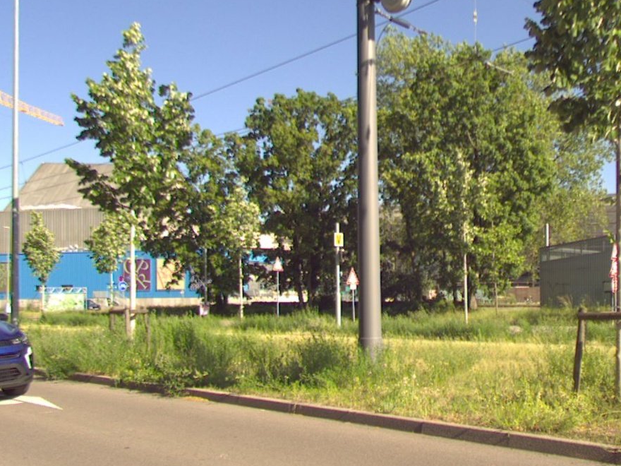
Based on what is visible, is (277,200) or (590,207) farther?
(590,207)

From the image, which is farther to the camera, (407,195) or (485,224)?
(407,195)

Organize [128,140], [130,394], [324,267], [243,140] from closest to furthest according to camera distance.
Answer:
1. [130,394]
2. [128,140]
3. [324,267]
4. [243,140]

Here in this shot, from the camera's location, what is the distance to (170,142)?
14137 mm

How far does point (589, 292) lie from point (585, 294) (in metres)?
0.28

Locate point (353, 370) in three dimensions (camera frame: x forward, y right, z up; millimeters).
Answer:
(9403, 589, -1795)

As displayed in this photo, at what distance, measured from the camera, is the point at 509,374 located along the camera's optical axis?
1023 cm

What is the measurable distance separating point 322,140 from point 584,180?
2041 centimetres

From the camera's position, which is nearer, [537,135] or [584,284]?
[584,284]

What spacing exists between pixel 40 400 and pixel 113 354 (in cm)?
178

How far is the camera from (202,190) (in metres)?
50.1

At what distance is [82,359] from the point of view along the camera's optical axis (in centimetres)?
1202

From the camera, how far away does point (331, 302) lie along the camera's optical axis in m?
53.2

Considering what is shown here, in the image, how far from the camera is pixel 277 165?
48817mm

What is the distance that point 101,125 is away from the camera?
14281mm

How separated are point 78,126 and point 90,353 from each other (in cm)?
469

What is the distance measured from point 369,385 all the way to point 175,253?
43611 mm

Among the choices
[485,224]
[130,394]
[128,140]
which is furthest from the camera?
[485,224]

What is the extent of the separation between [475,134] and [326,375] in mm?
33776

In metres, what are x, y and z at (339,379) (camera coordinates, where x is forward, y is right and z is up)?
(9.25, 0.40, -1.89)

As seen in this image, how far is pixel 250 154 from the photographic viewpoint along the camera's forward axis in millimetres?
48780

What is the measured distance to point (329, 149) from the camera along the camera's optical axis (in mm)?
49925

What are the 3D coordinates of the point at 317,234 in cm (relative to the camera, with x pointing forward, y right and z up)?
(5096, 61, -11)
